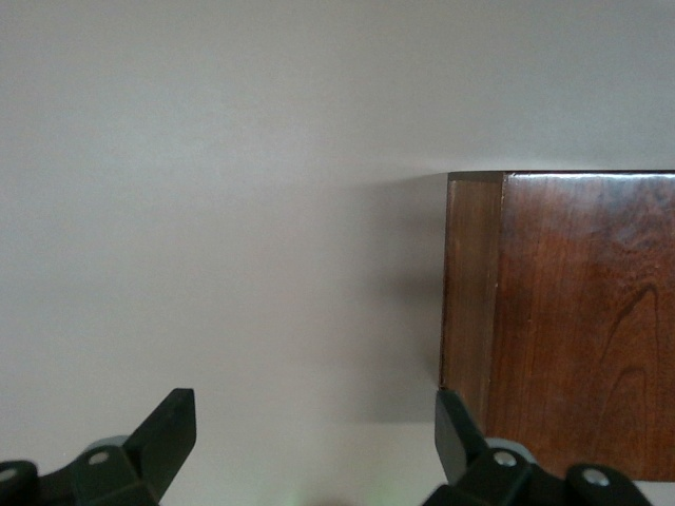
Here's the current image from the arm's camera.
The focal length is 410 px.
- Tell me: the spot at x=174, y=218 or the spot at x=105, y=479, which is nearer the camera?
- The spot at x=105, y=479 is closer.
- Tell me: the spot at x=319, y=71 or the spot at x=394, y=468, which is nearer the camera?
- The spot at x=319, y=71 is closer.
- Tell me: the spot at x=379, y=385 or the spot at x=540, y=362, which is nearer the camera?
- The spot at x=540, y=362 is closer.
